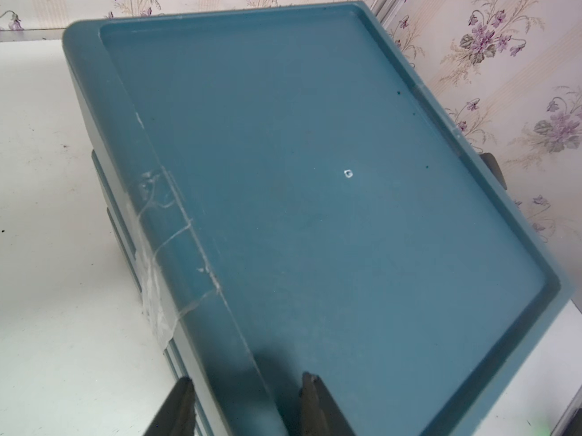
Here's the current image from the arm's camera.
Of the drawer cabinet located at x=340, y=236 and pixel x=290, y=325, the lower depth value goes to pixel x=290, y=325.
The photo places pixel x=370, y=94 at a depth of 18 cm.
Measured from the camera, pixel x=122, y=34 is 12 cm away.
